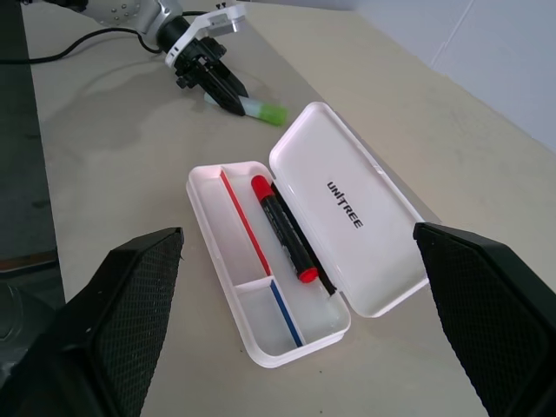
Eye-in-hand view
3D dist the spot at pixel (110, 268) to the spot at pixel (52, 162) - 328 millimetres.
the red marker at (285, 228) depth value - 322 millimetres.
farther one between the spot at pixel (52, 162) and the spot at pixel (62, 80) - The spot at pixel (62, 80).
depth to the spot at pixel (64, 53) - 449 millimetres.
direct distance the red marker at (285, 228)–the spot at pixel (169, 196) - 120 millimetres.
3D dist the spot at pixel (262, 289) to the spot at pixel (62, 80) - 366 millimetres.
